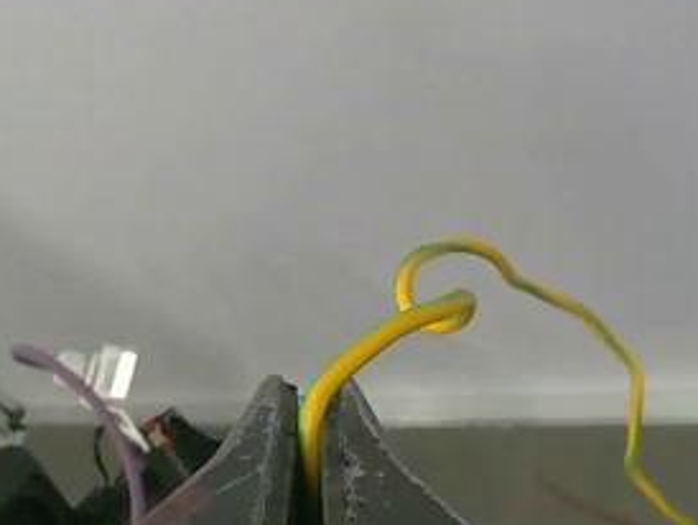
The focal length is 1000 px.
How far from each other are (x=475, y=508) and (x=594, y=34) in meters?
0.386

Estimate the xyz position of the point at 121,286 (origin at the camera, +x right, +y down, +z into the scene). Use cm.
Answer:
(-19.7, 2.1, 86.2)

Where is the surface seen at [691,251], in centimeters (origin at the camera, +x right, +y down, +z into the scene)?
(22.3, -0.7, 65.1)

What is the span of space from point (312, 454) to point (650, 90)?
19.36 inches

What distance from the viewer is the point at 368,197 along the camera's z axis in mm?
691

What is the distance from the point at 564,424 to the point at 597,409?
0.028 m

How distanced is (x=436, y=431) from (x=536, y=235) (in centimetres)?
22.5

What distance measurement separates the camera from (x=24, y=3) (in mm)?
627

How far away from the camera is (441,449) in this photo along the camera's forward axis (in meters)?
0.813

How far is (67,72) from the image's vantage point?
0.666 m

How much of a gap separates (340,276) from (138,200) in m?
0.164

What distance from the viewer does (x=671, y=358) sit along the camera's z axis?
0.746 metres

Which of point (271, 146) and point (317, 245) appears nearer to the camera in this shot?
point (271, 146)

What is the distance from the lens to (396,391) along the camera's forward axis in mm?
877

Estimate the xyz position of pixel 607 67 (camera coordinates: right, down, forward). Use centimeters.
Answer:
(14.3, -10.8, 55.5)

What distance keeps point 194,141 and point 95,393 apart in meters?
0.185

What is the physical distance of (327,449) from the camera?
0.114m

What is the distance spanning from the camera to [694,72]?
54.2 cm

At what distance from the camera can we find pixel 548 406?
0.800 metres
